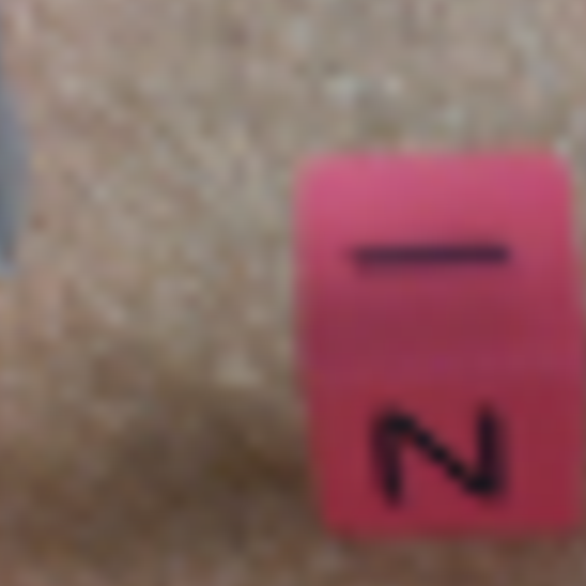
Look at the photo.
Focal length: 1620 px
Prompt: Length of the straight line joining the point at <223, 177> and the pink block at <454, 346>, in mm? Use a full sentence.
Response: A string stretched from the point at <223, 177> to the pink block at <454, 346> would measure 79 millimetres.

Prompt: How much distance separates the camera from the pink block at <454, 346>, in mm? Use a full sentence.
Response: Measured from the camera, the pink block at <454, 346> is 197 millimetres away.

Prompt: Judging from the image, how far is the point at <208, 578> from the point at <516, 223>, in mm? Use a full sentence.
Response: The estimated distance from the point at <516, 223> to the point at <208, 578> is 63 millimetres.

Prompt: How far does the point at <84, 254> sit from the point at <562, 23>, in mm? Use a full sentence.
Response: Taking depth into account, the point at <562, 23> and the point at <84, 254> are 94 millimetres apart.

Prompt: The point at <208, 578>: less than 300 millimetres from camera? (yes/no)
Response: yes

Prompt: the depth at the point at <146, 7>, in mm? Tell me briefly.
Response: The point at <146, 7> sits 292 millimetres from the camera.

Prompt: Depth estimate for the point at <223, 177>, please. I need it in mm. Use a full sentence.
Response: From the viewpoint of this photo, the point at <223, 177> is 265 millimetres away.

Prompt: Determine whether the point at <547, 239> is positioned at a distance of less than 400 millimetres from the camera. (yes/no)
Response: yes

